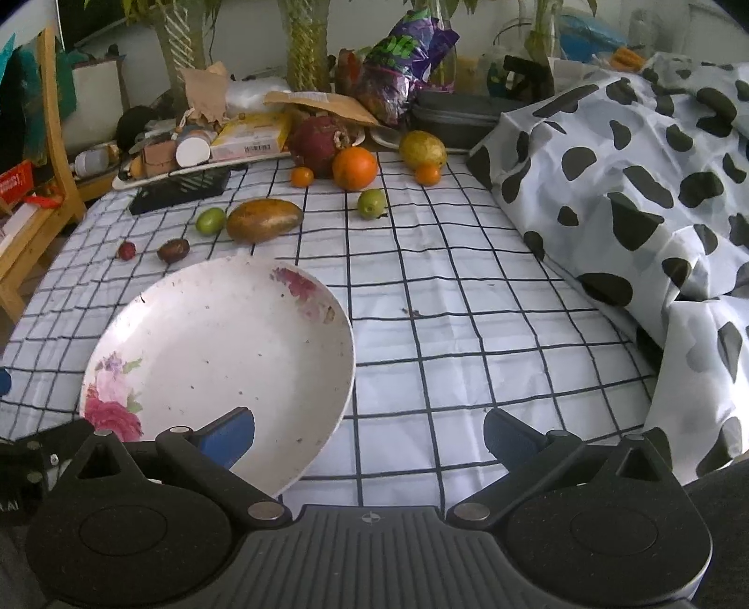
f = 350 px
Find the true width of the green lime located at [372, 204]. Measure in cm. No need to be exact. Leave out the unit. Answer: 3
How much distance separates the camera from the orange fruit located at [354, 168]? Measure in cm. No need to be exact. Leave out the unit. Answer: 36
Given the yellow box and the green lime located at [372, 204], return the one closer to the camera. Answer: green lime
